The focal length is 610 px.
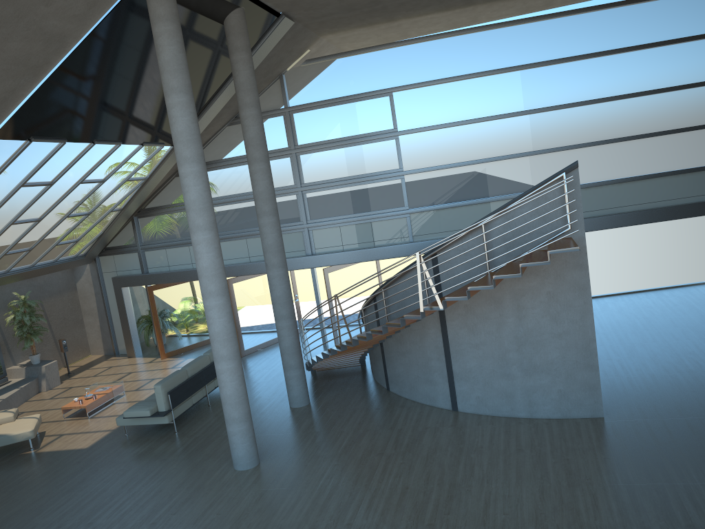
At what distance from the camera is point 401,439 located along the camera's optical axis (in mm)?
8963

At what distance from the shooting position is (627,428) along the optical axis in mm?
8219

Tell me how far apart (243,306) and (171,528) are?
26.5ft

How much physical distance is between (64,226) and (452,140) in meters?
8.94

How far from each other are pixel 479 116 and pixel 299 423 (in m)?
7.75

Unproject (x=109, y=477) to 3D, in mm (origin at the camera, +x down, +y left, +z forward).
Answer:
(3214, 3671, 9209)

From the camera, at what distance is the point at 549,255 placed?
7255 millimetres

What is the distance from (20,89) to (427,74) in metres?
8.28

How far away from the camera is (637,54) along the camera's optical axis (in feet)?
42.9

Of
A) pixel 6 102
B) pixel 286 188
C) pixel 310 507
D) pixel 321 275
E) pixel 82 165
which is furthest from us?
pixel 321 275

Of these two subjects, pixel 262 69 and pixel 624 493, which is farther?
pixel 262 69

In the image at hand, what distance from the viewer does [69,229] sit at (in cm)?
1410

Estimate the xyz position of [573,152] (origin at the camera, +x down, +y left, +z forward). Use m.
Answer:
(-2.47, -4.88, 13.47)

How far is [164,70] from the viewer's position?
26.4 feet

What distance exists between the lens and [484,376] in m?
9.25

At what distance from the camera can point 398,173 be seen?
13888mm

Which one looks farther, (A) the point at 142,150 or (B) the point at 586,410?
(A) the point at 142,150

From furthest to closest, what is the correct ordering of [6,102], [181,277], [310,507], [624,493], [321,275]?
[321,275]
[181,277]
[6,102]
[310,507]
[624,493]

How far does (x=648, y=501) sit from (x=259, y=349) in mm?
10622

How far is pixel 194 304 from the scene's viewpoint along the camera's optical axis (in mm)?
16832

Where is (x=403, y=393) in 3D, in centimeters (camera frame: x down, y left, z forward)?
(225, -88, 1065)

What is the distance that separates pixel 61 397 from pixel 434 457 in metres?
9.70

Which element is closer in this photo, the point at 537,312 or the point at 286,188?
the point at 537,312
